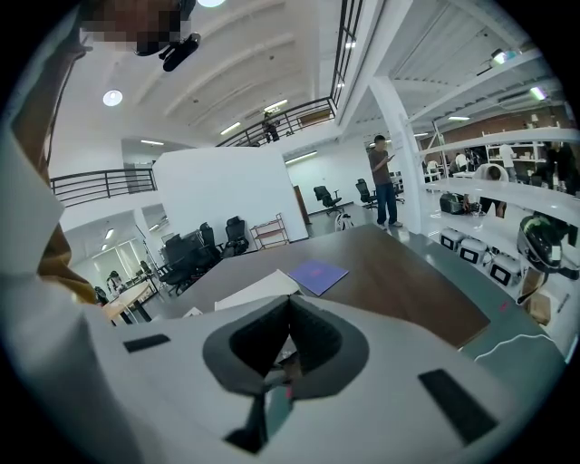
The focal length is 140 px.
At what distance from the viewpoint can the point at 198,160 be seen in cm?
278.2

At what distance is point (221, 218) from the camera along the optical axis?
10.262 ft

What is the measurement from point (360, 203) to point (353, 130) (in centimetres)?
277.2

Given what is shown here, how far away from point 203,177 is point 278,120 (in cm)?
298.2

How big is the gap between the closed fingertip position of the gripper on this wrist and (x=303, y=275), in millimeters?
460

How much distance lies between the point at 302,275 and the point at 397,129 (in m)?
2.203

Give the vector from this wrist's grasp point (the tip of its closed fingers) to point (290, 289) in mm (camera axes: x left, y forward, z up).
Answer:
(-8, 253, -115)

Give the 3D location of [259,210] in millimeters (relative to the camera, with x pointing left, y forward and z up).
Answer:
(670, 2946, 403)

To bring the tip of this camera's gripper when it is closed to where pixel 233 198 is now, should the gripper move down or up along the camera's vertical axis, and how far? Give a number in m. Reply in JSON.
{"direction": "up", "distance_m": 0.761}

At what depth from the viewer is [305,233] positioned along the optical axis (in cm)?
296.1

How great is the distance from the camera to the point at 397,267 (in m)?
0.374

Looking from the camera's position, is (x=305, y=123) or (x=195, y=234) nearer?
(x=195, y=234)

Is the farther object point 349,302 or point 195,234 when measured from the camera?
point 195,234

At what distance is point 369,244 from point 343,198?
5.091 metres

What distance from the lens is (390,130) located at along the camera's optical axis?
1441mm

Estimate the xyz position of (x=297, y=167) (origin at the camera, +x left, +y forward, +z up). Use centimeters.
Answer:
(-30.4, 514.3, 246.0)

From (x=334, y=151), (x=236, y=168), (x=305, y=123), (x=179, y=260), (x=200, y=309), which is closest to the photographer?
(x=200, y=309)

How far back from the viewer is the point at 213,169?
2.811 meters

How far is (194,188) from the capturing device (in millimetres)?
3004

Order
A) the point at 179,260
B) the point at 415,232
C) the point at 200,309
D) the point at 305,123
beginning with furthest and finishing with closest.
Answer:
the point at 305,123 → the point at 179,260 → the point at 415,232 → the point at 200,309

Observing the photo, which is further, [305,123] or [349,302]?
[305,123]

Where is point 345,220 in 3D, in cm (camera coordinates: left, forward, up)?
(-106.2, 248.8, 15.8)

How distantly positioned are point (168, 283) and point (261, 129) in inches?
195.40

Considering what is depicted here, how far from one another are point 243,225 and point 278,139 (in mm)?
3126

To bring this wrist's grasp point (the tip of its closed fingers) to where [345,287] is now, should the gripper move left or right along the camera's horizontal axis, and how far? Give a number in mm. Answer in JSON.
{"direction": "right", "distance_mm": 183}

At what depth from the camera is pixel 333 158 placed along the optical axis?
4844 mm

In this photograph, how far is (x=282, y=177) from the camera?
2.732 metres
